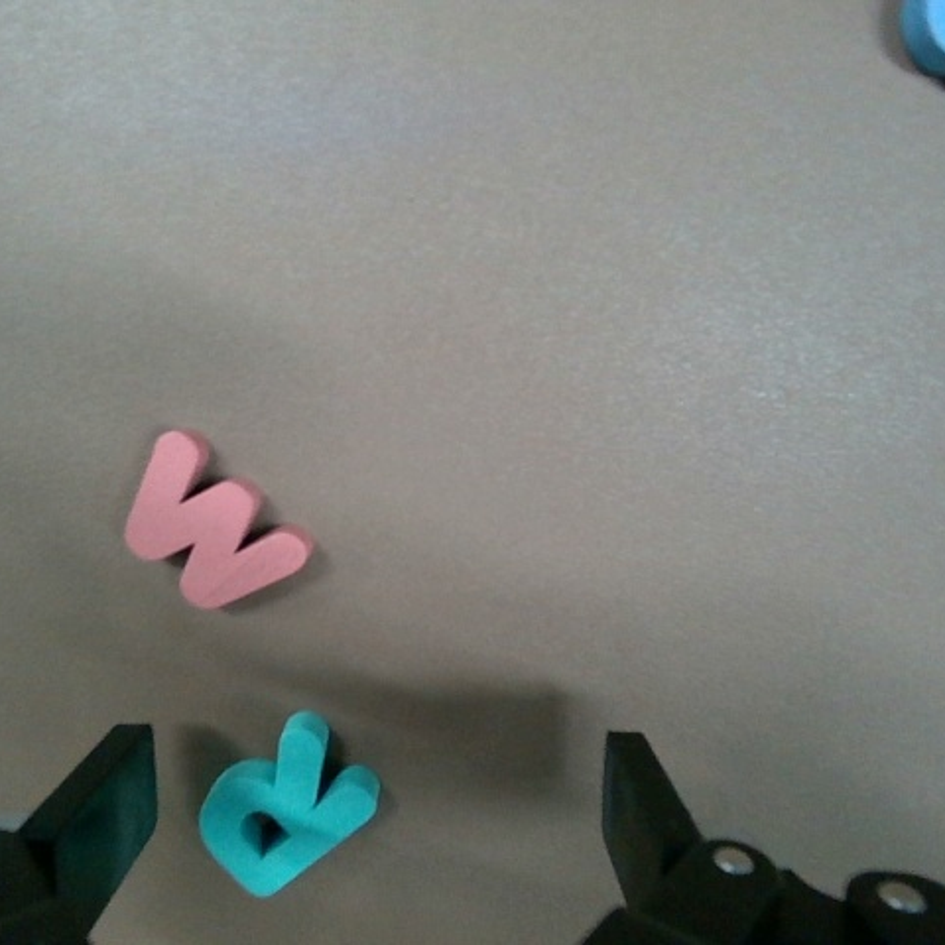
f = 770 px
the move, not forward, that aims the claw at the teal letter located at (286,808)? 0.019 m to the left / 0.003 m down
